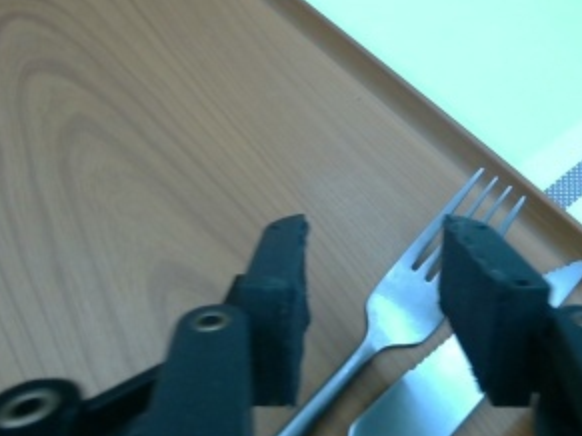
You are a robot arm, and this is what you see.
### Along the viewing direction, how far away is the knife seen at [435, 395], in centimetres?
12

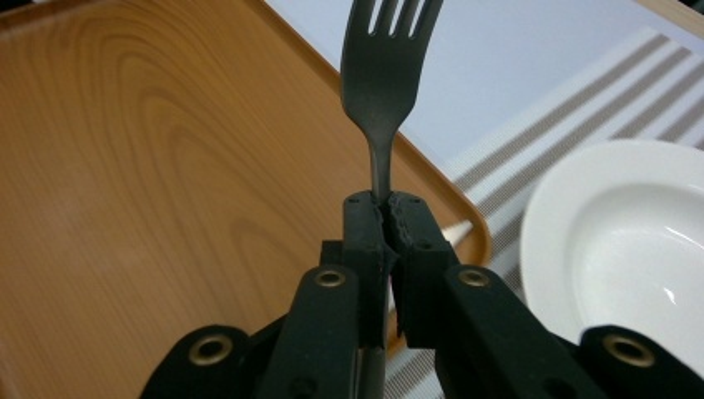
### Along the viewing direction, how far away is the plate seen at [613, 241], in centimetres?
23

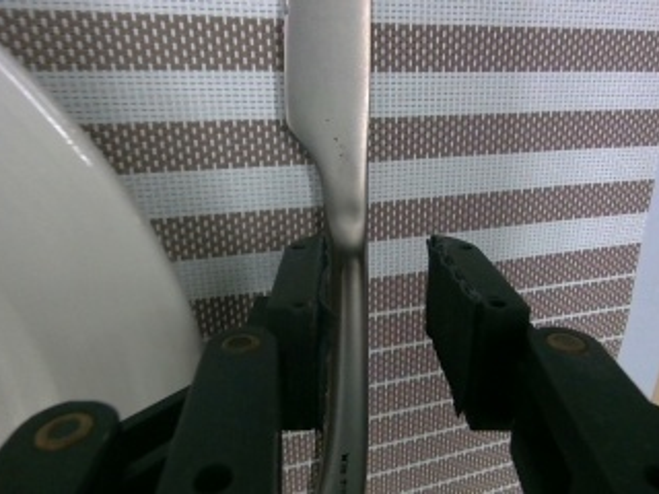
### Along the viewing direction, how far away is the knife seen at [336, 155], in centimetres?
11

